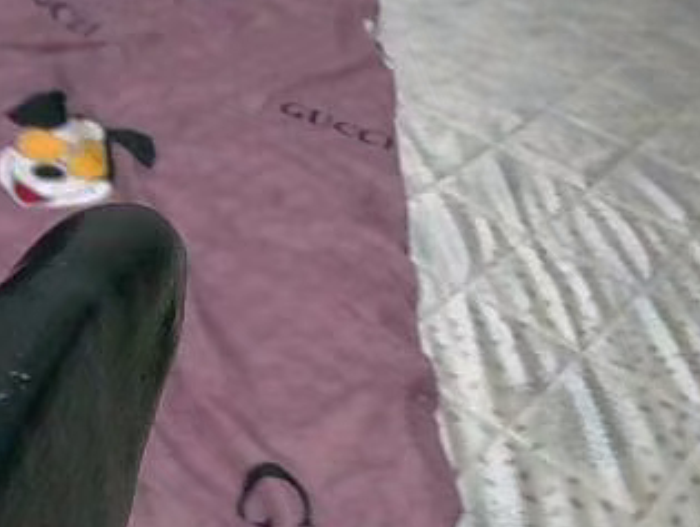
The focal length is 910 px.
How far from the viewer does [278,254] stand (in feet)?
1.979

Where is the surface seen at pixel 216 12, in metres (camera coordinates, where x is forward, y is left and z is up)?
(0.853, 0.126, 0.238)

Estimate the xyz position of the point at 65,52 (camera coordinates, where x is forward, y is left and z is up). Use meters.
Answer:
(0.772, 0.240, 0.179)

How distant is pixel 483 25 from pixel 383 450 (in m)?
0.617

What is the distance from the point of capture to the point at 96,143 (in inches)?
26.74

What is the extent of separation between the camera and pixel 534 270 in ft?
2.164

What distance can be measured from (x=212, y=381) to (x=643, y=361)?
0.945ft

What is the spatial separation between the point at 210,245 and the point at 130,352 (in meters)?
0.525

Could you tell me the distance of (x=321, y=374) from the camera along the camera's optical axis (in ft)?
1.711

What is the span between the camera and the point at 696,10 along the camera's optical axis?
1.088 metres

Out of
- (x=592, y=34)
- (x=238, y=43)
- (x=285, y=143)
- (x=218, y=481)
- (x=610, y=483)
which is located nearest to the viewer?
(x=218, y=481)

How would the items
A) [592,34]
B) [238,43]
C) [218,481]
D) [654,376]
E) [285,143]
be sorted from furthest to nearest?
1. [592,34]
2. [238,43]
3. [285,143]
4. [654,376]
5. [218,481]

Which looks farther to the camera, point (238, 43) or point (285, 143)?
point (238, 43)

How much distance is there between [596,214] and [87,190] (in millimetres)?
392

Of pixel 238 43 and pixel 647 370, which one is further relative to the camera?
pixel 238 43

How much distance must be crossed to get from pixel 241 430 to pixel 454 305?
7.82 inches

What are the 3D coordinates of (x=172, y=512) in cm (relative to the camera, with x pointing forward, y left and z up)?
(40.6, 7.7, -10.8)

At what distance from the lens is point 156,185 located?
64.9 cm

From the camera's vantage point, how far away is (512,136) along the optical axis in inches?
31.41

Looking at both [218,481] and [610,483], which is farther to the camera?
[610,483]

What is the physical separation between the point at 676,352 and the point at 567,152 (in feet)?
0.796

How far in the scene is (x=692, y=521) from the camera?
0.508 m

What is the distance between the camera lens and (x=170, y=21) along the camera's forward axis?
829 millimetres
